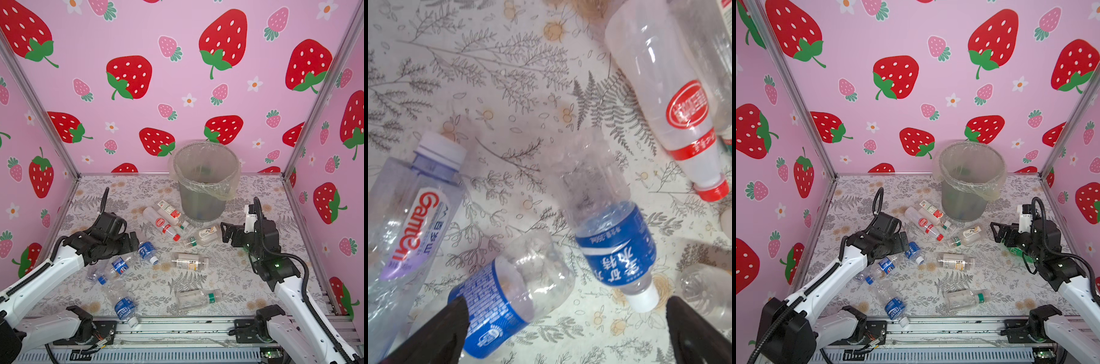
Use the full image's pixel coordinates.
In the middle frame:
> For the next grasp on the Ganten bottle at pixel 406,226, shift left or shift right?
Measured against the claw, the Ganten bottle at pixel 406,226 lies left.
> How much farther forward along the tool axis is the Ganten bottle at pixel 406,226 than the fingertips? A rough figure will do.
Along where the gripper points, the separation between its tips and the Ganten bottle at pixel 406,226 is 53 mm.
> Camera distance of the crushed Pepsi bottle at pixel 507,293? A rough figure will do.
The camera is separated from the crushed Pepsi bottle at pixel 507,293 by 146 mm.
